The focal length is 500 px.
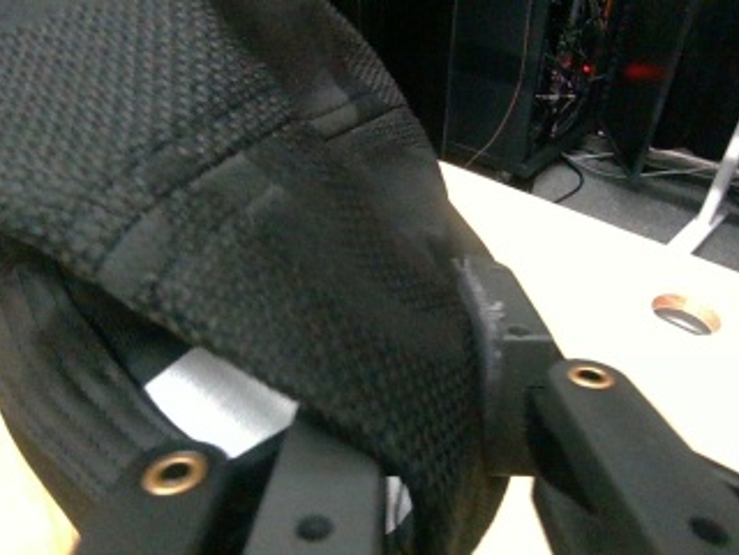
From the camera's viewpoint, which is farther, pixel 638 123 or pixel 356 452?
pixel 638 123

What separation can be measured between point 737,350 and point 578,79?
1755 millimetres

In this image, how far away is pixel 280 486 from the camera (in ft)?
0.18

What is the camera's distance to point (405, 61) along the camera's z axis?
1565mm

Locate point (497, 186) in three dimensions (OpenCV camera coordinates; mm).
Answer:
(142, -101, 549)

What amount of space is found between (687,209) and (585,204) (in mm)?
335

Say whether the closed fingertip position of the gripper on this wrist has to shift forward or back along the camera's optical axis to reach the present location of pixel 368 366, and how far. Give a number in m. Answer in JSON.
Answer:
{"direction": "back", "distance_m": 0.043}

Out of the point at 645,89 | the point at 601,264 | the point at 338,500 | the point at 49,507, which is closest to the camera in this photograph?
the point at 338,500

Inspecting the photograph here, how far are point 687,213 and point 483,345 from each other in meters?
1.88

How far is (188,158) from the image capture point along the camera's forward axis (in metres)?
0.07

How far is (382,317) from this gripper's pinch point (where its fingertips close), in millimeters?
24

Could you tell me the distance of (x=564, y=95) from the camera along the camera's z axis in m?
1.77

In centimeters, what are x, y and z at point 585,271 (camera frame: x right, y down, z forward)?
(18.7, -0.5, 42.6)

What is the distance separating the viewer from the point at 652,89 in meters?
1.47

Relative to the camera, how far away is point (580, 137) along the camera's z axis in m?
1.99

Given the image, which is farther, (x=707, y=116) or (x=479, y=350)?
(x=707, y=116)

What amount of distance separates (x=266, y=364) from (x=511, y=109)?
1.55 m

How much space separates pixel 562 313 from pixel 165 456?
1.210 ft

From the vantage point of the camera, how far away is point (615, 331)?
36.8 cm

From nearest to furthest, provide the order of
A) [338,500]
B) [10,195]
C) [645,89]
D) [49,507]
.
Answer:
[338,500] → [10,195] → [49,507] → [645,89]

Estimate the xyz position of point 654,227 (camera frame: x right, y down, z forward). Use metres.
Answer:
(0.916, -0.160, 1.568)

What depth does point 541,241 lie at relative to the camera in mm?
463

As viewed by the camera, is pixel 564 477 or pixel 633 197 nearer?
pixel 564 477

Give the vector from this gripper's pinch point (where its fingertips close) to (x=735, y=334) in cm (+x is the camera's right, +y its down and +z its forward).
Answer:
(26.1, 3.6, 25.1)

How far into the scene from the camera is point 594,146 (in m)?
2.04

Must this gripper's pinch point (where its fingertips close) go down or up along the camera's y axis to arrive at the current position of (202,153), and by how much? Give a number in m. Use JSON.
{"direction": "up", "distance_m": 0.025}

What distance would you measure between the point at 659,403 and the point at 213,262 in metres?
0.34
